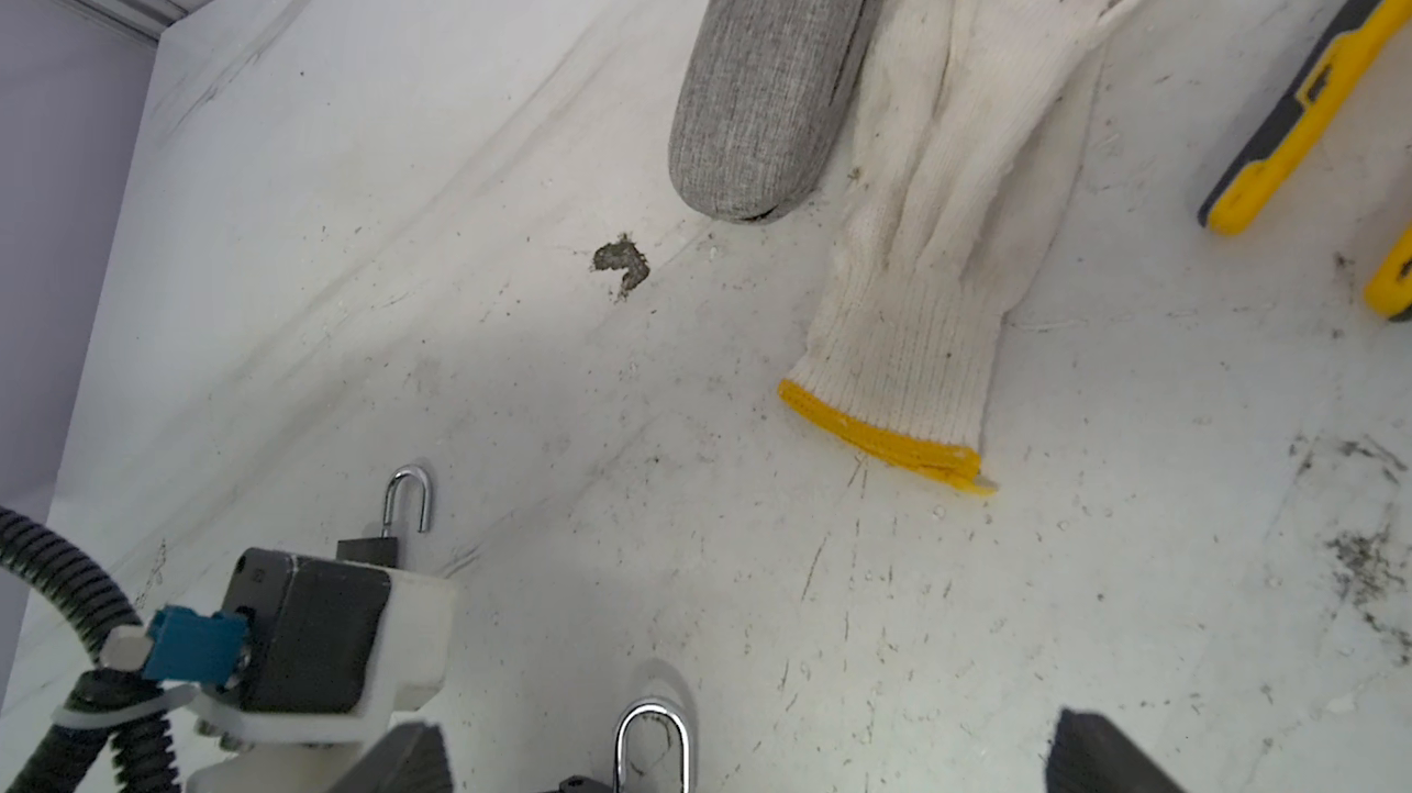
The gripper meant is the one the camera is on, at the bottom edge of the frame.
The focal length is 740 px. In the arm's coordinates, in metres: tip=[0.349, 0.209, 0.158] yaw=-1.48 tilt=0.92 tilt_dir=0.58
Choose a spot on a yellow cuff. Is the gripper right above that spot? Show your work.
Yellow cuff: at (885, 444)
Where the gripper would land: (993, 662)
Error right in the picture ≈ -0.023 m
Error up in the picture ≈ 0.058 m
Picture right, in the arm's axes = (cos(yaw), sin(yaw)) = (cos(-1.48), sin(-1.48)) = (0.091, -0.996)
Picture up, in the arm's axes = (-sin(yaw), cos(yaw)) = (0.996, 0.091)
Move = error right × picture right + error up × picture up = -0.023 × (0.091, -0.996) + 0.058 × (0.996, 0.091) = (0.056, 0.028) m
Goal = tip + move = (0.349, 0.209) + (0.056, 0.028) = (0.405, 0.237) m
Distance to move = √(0.056² + 0.028²) = 0.063 m
Lined up (within 0.02 m)? 0.063 ≥ 0.02, so no
